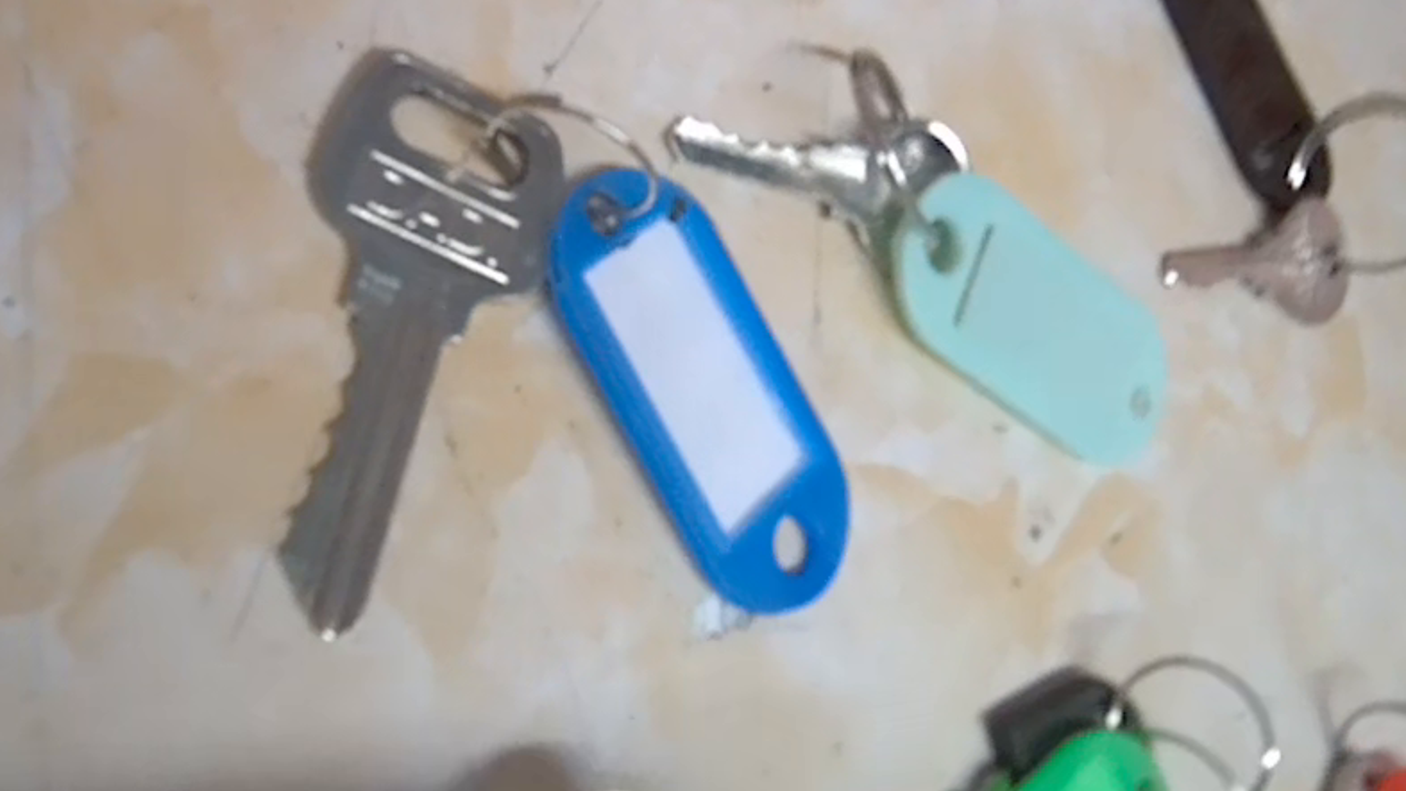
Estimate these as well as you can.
Looking through the camera, which side of the blue-tagged key at (644, 289) does the green key tag at (1013, 312) not sit on, right or left?

left

If the blue-tagged key at (644, 289) were slid straight toward the green key tag at (1013, 312), would it move right or left across the image?

right

